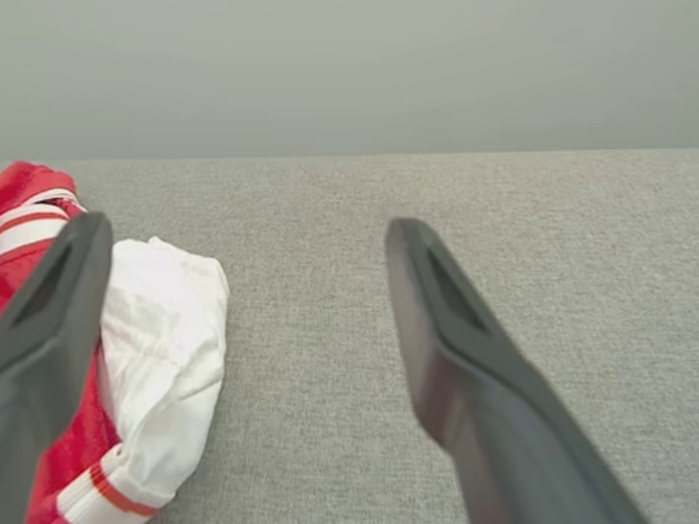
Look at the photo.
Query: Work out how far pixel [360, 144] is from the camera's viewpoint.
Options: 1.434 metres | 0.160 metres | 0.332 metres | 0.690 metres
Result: 0.690 metres
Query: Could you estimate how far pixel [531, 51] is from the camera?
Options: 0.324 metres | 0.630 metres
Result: 0.630 metres
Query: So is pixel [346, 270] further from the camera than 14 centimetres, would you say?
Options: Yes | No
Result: Yes
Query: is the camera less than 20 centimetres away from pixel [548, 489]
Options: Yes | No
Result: Yes
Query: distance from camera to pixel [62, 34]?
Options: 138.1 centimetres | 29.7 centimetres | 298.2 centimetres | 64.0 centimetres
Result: 64.0 centimetres
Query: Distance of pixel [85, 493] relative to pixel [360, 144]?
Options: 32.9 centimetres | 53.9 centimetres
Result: 53.9 centimetres
